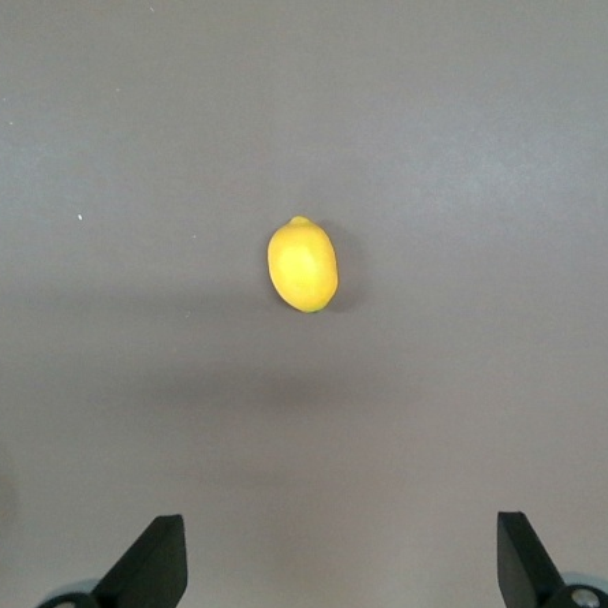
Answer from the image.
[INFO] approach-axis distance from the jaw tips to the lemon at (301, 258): 33.3 centimeters
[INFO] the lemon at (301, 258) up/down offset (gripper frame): 8.7 centimeters up
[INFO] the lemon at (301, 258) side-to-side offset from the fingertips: 5.5 centimeters to the left
